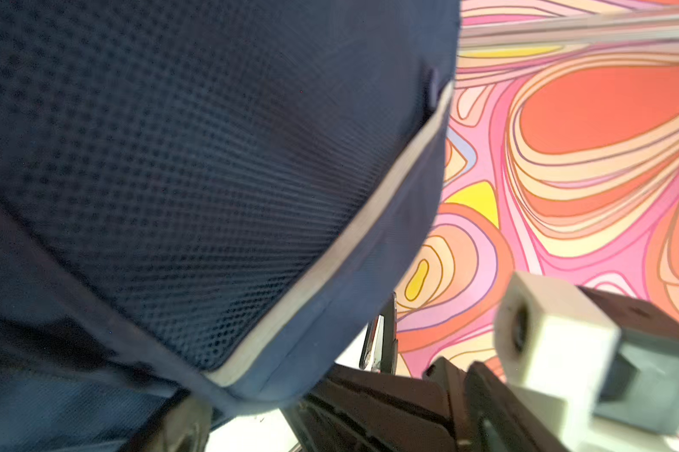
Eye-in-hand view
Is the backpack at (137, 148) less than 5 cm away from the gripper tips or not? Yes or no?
no
